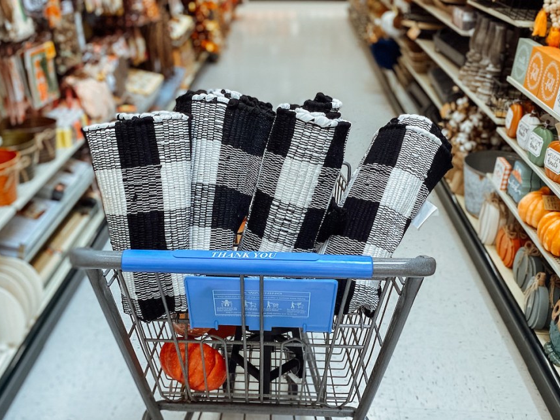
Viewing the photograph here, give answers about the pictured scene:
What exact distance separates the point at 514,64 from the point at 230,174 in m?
1.98

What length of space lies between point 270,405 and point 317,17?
397 inches

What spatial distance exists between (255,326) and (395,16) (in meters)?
4.74

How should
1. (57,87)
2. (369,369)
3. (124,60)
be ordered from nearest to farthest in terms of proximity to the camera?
(369,369) < (57,87) < (124,60)

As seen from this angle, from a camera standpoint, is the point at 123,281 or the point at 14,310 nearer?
the point at 123,281

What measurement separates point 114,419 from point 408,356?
1145mm

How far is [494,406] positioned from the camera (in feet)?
6.29

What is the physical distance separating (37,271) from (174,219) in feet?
5.63

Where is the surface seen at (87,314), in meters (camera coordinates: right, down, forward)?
(-0.88, 0.48, 2.34)

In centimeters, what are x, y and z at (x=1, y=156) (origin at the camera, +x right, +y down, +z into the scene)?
(-123, -24, 227)

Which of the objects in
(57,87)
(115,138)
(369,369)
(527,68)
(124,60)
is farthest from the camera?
(124,60)

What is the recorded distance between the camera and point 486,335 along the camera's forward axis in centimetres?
224

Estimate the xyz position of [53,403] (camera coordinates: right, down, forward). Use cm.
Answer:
(-83, 71, 189)

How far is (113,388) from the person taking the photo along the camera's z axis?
76.4 inches

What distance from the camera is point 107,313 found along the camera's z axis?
102 cm

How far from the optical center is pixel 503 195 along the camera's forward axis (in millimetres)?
2491

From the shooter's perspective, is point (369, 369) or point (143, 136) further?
point (369, 369)

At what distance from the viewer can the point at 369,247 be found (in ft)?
3.51

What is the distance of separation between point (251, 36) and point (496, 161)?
6460 mm

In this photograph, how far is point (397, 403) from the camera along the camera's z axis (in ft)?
6.28

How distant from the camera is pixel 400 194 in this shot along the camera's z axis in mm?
1027

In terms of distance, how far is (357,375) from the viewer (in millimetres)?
1171
